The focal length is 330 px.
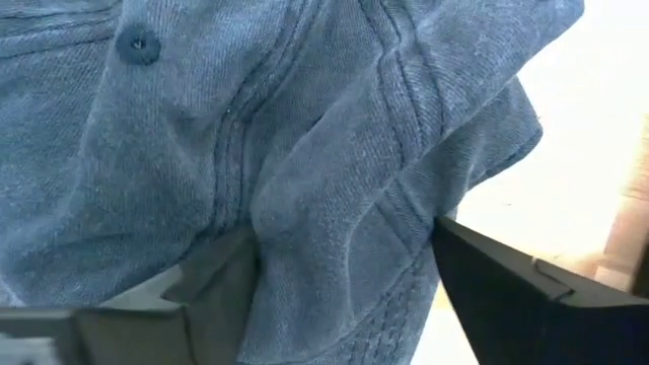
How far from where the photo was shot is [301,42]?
3.72 inches

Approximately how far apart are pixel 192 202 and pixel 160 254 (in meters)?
0.020

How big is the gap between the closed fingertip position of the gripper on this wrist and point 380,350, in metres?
0.040

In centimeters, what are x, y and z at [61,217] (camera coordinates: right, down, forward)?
(-7.4, 1.0, 9.3)

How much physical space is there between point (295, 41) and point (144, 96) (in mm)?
44

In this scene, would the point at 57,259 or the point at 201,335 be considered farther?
the point at 57,259

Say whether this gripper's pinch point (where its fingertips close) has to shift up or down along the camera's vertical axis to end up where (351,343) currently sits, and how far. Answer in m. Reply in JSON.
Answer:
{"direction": "down", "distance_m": 0.035}

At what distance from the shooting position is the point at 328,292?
0.297 feet

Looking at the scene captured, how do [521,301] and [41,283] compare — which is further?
[41,283]

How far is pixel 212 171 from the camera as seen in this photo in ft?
0.319

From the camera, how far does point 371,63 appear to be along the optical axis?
9.3 centimetres

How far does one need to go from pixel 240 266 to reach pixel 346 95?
5.4 centimetres

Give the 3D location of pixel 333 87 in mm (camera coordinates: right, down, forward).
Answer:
(3, -27, 96)

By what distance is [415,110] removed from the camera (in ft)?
0.268

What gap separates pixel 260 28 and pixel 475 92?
0.194ft

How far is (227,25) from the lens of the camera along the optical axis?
8.8cm

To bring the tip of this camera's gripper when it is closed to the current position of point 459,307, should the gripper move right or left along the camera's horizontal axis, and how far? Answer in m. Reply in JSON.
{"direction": "right", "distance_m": 0.028}

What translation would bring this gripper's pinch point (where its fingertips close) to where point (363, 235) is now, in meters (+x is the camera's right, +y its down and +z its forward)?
(0.002, -0.002, -0.010)

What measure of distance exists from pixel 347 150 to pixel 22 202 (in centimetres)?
9.6

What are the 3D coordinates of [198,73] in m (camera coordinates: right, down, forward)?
(-0.033, -0.029, 0.088)

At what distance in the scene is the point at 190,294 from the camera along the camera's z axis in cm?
6.1

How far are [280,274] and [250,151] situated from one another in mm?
37

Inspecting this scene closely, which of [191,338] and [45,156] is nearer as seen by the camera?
[191,338]

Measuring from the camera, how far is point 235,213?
0.101 metres

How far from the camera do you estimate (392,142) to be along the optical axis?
8.3cm
